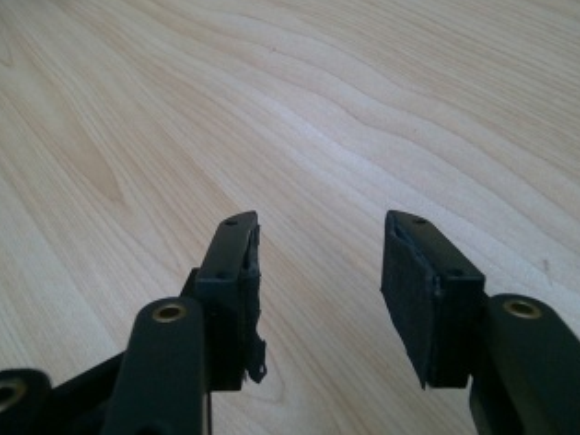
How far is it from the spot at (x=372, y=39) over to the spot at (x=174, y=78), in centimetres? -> That's roughly 11.0 centimetres.
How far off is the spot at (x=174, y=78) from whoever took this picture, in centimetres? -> 22.1 centimetres.
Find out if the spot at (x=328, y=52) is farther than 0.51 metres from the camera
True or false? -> False
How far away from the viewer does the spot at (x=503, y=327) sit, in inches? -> 2.5 inches or so.
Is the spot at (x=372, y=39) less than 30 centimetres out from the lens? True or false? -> True
